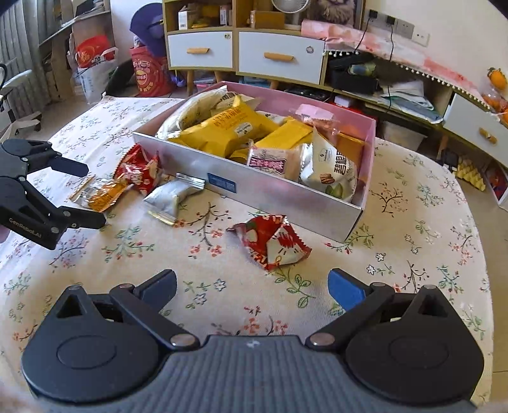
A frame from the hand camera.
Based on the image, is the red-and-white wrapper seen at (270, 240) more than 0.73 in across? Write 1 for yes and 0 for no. 1
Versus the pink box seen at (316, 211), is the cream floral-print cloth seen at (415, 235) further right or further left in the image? right
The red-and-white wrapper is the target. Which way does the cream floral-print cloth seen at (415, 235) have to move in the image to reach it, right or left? left
